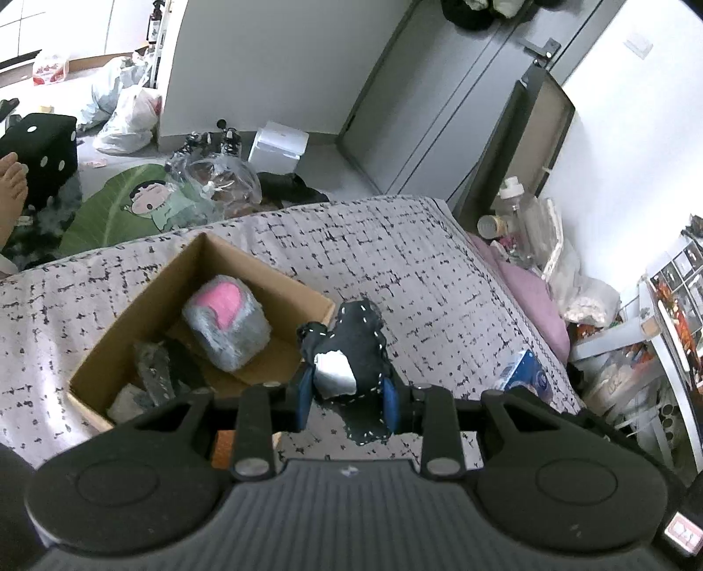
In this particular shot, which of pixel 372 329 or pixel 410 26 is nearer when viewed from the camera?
pixel 372 329

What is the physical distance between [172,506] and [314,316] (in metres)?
0.279

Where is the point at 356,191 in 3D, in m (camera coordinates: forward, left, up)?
(1.454, -0.040, 0.471)

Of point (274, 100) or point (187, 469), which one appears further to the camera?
point (274, 100)

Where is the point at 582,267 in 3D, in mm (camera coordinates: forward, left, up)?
(867, -763, 87)

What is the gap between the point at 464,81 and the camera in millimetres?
1008

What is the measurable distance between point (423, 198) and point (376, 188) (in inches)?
34.10

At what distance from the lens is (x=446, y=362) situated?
44.6cm

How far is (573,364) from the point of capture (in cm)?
92.3

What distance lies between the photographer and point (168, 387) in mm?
237

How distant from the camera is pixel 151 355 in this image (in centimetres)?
24.4

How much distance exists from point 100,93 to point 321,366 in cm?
151.2

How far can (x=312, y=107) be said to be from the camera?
4.423 ft

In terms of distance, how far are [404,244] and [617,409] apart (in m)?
0.847

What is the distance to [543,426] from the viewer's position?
0.073 meters

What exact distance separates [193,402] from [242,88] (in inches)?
53.76

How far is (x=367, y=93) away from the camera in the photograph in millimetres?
1387

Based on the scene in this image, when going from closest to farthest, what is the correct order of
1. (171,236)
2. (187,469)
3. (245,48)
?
(187,469) < (171,236) < (245,48)

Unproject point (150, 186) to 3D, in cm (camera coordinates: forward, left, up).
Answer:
(96.2, 70.1, 38.2)

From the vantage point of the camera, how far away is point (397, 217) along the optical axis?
58.8 centimetres

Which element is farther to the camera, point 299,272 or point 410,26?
point 410,26

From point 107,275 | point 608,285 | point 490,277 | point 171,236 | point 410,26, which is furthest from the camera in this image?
point 410,26

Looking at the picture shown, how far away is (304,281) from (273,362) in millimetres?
123
